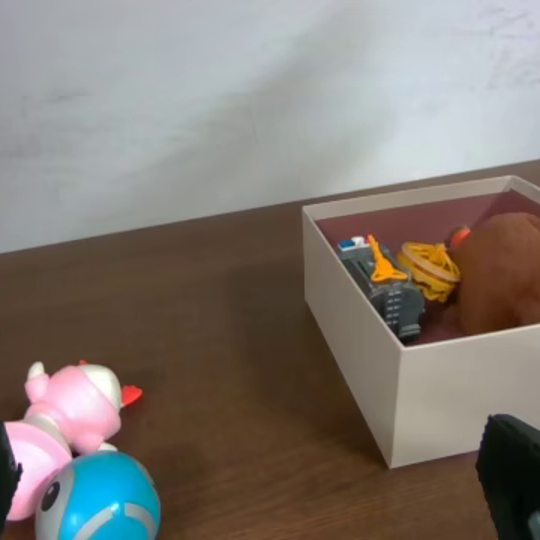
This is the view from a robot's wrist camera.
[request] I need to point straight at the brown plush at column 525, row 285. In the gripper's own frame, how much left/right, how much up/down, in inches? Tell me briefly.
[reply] It's 7.3 inches to the right and 3.2 inches down.
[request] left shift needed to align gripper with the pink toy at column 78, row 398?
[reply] yes
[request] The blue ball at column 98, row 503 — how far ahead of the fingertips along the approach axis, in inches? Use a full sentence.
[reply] The gripper's remaining advance to be level with the blue ball at column 98, row 503 is 3.2 inches.
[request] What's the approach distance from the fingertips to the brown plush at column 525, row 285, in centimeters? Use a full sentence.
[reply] The forward offset of the brown plush at column 525, row 285 from the gripper's fingertips along the approach axis is 22.0 centimeters.
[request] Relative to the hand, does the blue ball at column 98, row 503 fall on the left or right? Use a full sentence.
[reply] The blue ball at column 98, row 503 is positioned to the gripper's left.
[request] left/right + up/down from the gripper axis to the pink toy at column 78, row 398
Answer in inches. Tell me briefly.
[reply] It's 4.2 inches to the left and 5.2 inches down.
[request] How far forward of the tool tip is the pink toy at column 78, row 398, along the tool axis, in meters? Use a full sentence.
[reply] Only counting the approach direction, the pink toy at column 78, row 398 is forward of the fingertip plane by 0.167 meters.
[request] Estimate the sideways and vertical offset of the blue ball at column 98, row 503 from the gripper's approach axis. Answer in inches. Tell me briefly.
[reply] Shift 2.7 inches to the left and 4.7 inches down.
